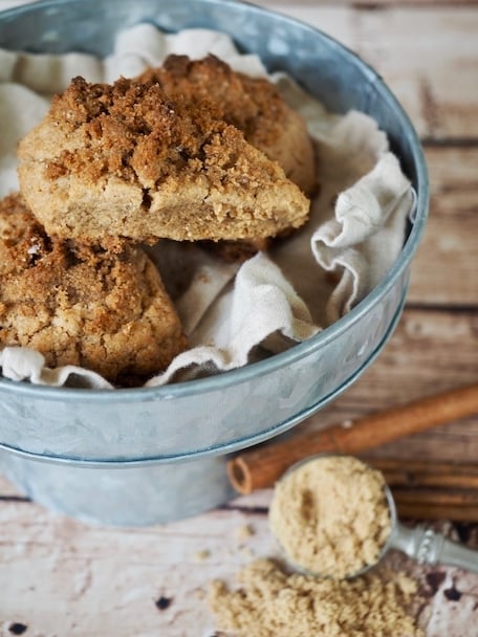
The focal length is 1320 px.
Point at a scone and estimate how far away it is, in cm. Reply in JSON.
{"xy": [149, 170], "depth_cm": 43.3}
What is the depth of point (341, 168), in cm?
52.9
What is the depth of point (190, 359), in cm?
44.1
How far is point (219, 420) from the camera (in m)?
0.443
